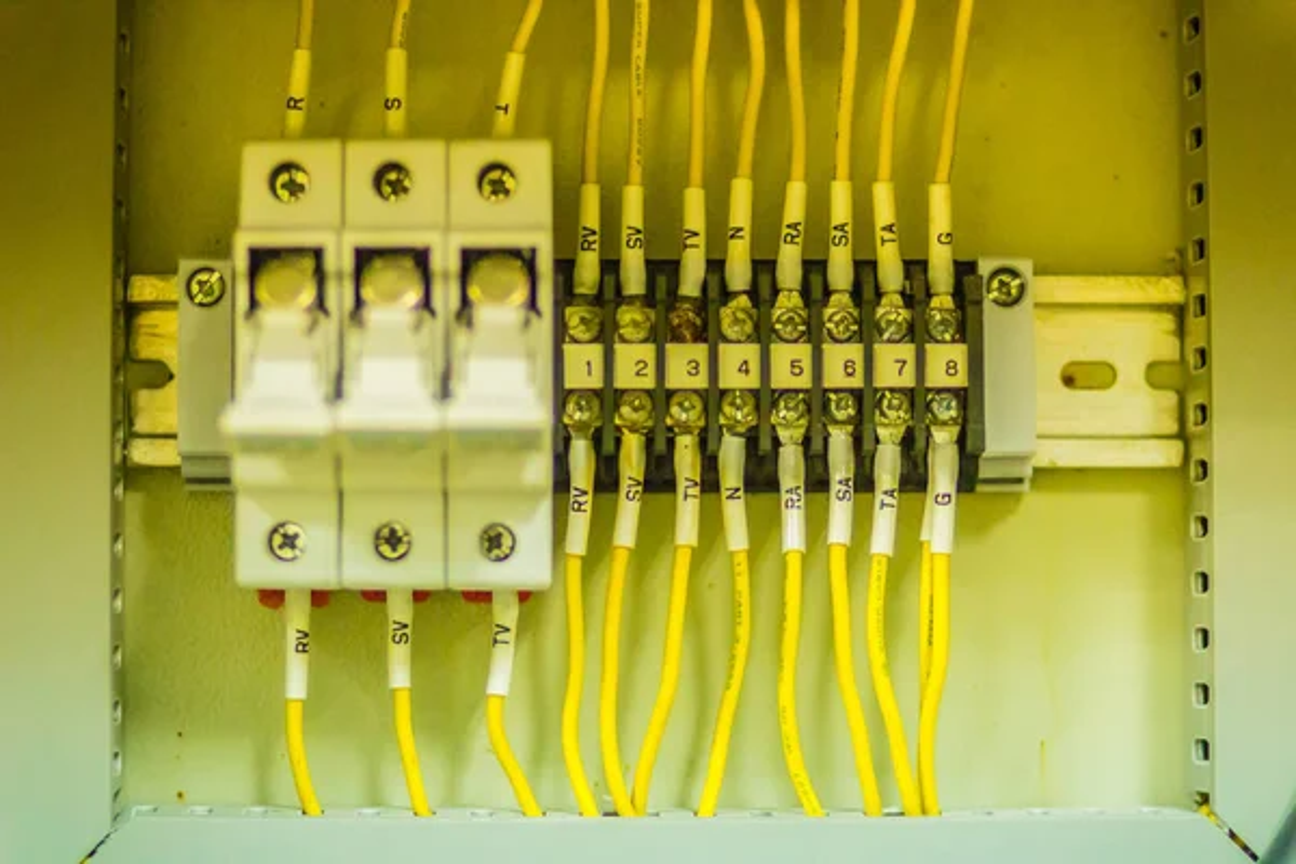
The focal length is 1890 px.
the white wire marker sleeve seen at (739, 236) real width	0.004 meters
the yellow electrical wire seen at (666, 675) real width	0.003 meters
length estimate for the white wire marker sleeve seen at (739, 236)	0.021 meters
